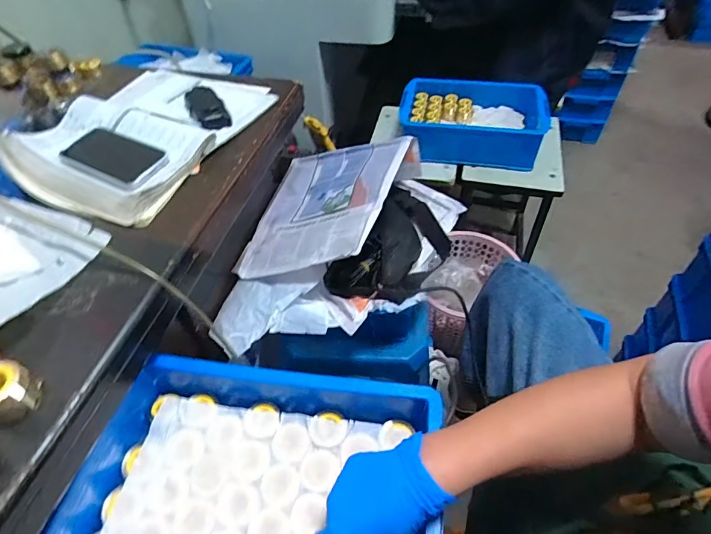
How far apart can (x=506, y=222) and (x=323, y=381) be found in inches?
50.88

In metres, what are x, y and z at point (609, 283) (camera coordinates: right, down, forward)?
(0.796, 0.050, 1.330)

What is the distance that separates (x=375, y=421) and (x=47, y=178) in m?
0.516

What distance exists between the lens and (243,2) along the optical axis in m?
1.140

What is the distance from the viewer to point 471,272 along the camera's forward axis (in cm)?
115.8

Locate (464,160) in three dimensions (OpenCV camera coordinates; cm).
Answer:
(27.0, -26.3, 105.1)

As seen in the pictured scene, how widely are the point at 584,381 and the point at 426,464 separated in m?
0.159

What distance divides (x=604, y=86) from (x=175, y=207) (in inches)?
66.37

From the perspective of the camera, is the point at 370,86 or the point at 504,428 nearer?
the point at 504,428

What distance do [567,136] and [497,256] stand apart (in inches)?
36.69

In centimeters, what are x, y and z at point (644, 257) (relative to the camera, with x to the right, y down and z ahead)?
(95.0, -3.3, 139.3)

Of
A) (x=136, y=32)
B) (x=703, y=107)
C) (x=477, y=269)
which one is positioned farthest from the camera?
(x=703, y=107)

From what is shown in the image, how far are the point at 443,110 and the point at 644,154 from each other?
1130mm

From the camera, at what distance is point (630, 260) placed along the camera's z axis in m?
1.386

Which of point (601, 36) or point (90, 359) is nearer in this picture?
point (90, 359)

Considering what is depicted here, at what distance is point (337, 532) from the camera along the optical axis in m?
0.338

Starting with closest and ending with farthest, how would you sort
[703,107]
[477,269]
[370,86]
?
[477,269] < [370,86] < [703,107]

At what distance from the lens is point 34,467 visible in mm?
334

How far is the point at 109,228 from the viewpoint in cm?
50.7

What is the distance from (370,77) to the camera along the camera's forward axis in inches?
59.28

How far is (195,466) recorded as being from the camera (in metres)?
0.440

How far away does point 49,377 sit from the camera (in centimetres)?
39.3

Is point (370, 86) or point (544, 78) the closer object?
point (544, 78)
